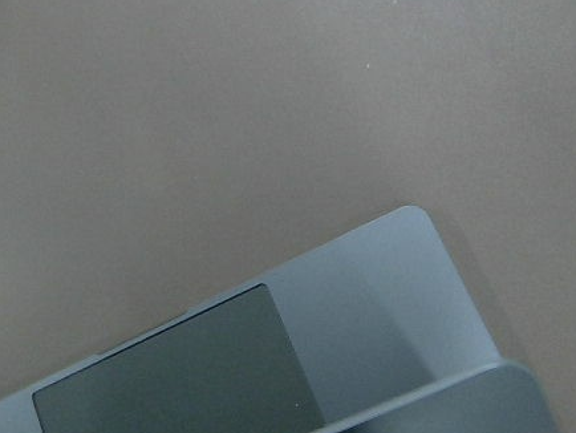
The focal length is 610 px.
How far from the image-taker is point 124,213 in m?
0.332

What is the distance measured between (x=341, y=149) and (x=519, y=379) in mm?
134

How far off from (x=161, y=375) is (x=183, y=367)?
0.041 feet

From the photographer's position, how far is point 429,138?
0.300 m

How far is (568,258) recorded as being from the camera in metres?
0.280

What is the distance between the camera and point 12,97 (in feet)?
1.171

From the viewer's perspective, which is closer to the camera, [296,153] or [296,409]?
[296,409]

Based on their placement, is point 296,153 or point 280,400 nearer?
point 280,400

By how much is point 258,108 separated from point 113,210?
96 millimetres

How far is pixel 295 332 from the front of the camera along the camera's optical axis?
0.970 feet

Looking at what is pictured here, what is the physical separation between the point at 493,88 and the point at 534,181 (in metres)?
0.049

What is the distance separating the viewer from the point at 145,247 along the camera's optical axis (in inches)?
12.89

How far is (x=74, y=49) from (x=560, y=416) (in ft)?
1.032

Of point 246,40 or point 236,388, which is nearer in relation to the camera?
point 236,388

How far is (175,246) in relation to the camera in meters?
0.323

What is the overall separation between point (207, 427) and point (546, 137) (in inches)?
8.33

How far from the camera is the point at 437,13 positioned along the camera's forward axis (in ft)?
1.001

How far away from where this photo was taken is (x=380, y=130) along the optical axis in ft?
1.002

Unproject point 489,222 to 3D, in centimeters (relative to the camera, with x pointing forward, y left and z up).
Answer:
(28.9, -9.5, -0.3)

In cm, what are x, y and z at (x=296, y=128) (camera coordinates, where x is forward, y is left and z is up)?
(31.6, -0.4, 4.6)

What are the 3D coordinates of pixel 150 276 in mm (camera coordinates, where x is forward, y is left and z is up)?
(325, 72, -31)
